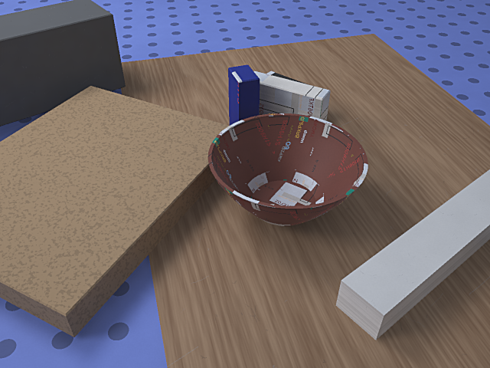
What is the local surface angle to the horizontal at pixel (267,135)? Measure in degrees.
58
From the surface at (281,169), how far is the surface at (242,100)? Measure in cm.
6.2
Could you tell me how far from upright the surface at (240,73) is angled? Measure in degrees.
90
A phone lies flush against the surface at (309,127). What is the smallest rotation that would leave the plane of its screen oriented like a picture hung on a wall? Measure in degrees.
26
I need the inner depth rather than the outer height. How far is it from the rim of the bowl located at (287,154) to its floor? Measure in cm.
4.0
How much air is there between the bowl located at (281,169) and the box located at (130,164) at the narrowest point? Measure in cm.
1.4
